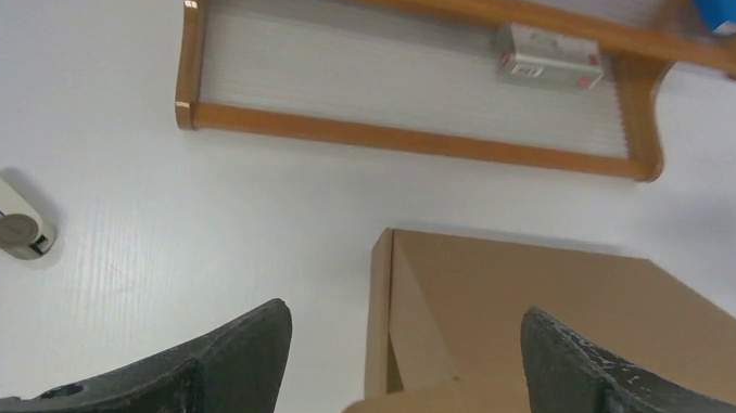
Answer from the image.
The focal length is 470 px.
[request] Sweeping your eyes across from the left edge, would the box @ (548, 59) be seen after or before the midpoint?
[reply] after
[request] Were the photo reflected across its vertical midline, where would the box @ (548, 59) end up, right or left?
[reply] left
